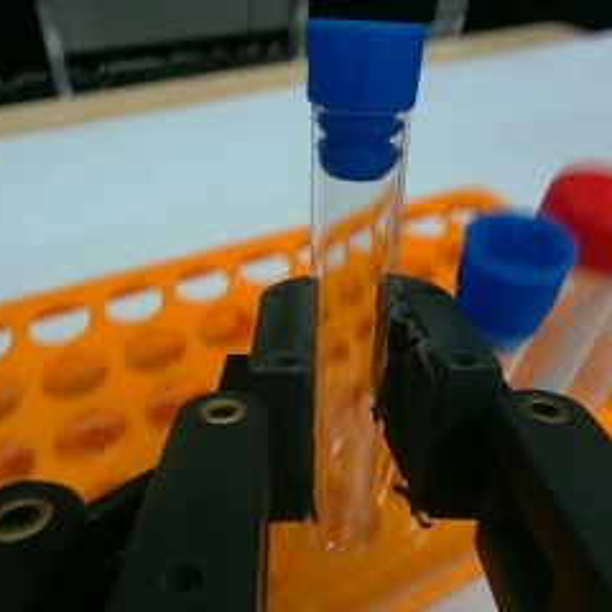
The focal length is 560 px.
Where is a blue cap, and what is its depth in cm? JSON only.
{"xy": [518, 258], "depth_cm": 8.6}
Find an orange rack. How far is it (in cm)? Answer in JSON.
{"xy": [34, 388], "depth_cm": 15.0}
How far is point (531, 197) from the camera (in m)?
0.328
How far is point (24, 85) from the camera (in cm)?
191.2
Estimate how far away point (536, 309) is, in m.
0.077
